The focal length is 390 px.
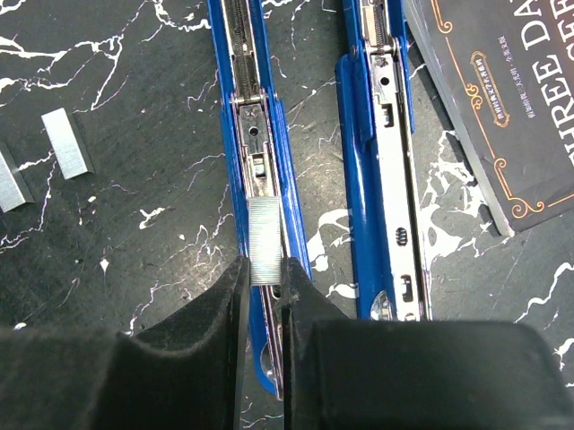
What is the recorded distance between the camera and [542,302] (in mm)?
204

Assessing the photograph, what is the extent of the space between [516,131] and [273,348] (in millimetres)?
160

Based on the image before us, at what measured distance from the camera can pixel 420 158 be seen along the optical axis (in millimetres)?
202

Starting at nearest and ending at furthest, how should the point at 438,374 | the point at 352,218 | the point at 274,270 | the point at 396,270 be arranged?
1. the point at 438,374
2. the point at 274,270
3. the point at 396,270
4. the point at 352,218

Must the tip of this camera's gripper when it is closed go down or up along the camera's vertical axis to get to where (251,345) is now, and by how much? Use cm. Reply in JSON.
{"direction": "down", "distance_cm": 4.9}

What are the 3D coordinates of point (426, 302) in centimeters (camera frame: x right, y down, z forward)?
(6.3, 3.9, 17.5)

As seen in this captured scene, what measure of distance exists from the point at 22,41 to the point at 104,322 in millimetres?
151

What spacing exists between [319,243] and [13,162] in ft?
0.54

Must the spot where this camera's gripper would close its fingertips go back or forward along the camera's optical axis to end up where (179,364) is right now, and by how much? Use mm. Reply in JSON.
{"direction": "back", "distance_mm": 103}

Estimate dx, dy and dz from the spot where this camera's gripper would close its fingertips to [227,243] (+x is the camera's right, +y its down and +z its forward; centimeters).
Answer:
(-2.3, -0.4, 5.2)

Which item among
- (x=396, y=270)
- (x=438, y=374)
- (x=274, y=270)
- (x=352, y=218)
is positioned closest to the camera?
(x=438, y=374)

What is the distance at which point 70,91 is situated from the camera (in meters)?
0.20

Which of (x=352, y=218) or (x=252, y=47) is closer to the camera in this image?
(x=252, y=47)

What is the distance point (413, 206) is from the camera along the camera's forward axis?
0.578 feet

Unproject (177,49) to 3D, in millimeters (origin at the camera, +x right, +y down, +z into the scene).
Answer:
(-57, -85, 200)

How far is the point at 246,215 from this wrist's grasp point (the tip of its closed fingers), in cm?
4.3

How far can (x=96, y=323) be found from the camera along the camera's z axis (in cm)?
20.0

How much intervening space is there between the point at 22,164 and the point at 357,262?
0.590 ft

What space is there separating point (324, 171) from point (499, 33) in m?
0.11

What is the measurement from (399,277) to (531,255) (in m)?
0.08

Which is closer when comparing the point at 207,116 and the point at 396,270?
the point at 396,270

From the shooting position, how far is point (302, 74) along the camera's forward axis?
0.660 ft

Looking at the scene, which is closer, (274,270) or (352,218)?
(274,270)

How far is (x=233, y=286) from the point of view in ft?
0.36

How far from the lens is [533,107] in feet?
0.63

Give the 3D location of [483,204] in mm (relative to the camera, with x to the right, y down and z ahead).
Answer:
(103, -5, 203)

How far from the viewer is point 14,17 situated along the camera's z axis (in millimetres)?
198
